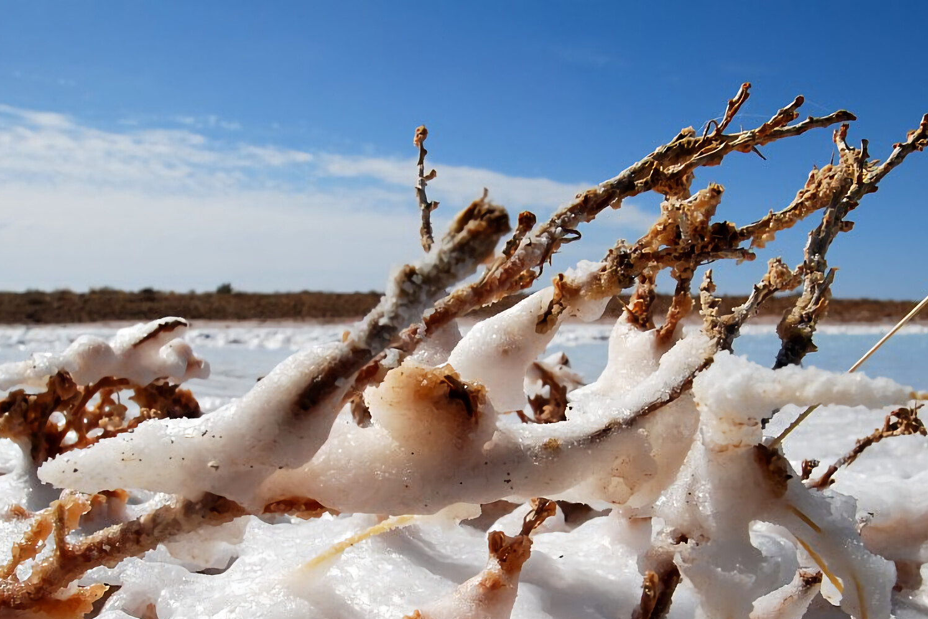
Prompt: Depth reading at the dried brown branch at [605, 195]? [mm]
Response: 238 millimetres.

Prompt: What's farther from the viewpoint: the yellow reed stem at [355, 540] or the thin yellow straw at [900, 323]?
Response: Looks like the yellow reed stem.

Prompt: Let me know the length of the forked twig at [421, 189]. [mm]
Response: 35 millimetres end to end.

